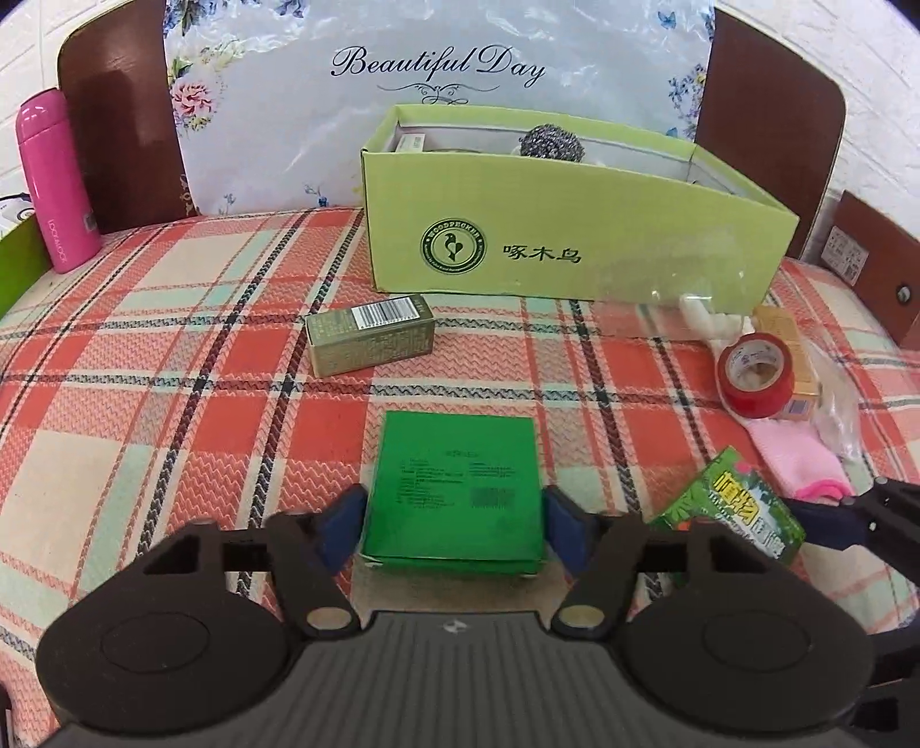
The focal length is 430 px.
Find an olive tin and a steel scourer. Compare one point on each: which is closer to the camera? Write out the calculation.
Olive tin: pixel (371, 334), depth: about 19.3 cm
Steel scourer: pixel (552, 141), depth: about 26.3 cm
Compare the depths: 19.3 < 26.3
Closer: olive tin
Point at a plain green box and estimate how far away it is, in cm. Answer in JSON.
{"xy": [454, 489], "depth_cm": 13.9}
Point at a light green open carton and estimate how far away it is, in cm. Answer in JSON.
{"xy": [575, 230], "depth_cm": 21.7}
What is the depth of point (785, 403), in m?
0.178
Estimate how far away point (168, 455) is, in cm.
16.4
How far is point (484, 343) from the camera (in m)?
0.224
